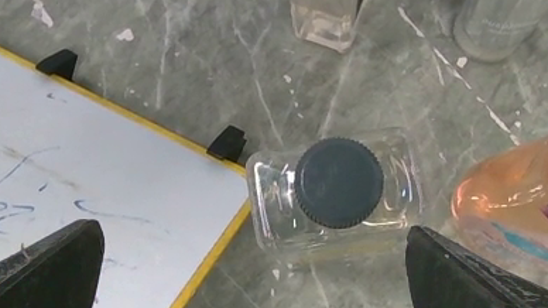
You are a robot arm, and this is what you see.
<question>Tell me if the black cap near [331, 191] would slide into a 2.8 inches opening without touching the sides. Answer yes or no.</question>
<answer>Yes</answer>
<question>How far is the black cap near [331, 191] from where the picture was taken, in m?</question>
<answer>The black cap near [331, 191] sits about 0.215 meters away.</answer>
